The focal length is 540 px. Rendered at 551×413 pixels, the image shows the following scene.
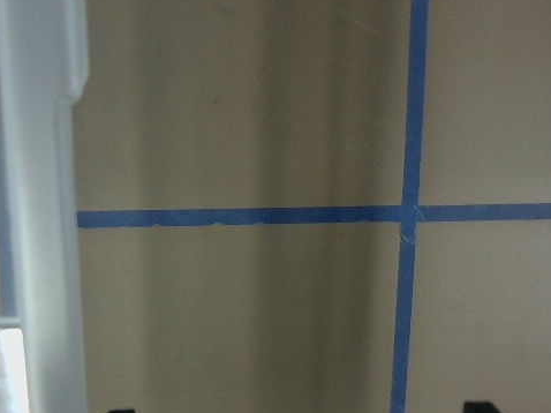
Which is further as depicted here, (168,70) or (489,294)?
(489,294)

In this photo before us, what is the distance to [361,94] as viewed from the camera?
31.0cm

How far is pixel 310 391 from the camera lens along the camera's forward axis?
1.129 feet

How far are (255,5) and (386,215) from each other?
0.466ft

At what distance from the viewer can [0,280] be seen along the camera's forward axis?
309 millimetres

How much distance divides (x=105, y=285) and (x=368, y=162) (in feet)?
0.57

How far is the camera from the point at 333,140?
1.030 ft

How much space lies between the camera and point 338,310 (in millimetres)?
335

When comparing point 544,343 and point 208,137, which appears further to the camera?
point 544,343

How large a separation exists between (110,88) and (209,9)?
0.07 m

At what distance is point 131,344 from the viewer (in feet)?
1.07

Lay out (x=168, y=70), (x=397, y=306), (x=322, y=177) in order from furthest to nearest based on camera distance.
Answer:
(x=397, y=306) > (x=322, y=177) > (x=168, y=70)

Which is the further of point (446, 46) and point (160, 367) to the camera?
point (160, 367)

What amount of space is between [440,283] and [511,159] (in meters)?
0.09

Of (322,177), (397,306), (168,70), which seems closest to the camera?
(168,70)

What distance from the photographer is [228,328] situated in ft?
1.08

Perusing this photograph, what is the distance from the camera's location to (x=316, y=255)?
32.6 centimetres

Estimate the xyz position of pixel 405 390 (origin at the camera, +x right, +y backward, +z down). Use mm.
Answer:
(85, -350, 120)

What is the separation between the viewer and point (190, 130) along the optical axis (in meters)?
0.30

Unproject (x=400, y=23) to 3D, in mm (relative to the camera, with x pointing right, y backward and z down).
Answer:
(69, -305, -102)

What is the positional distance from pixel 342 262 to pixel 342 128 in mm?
81

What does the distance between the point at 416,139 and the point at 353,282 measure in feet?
0.31

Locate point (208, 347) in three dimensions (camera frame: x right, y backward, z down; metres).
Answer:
(-0.042, -0.331, 0.088)
